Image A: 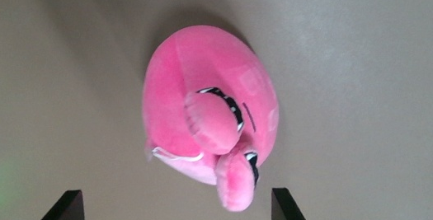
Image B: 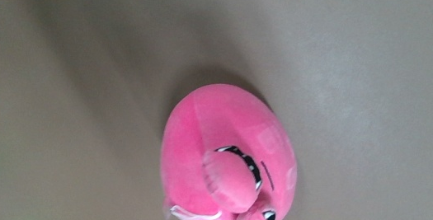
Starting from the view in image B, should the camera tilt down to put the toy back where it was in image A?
yes
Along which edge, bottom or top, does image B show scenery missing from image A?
top
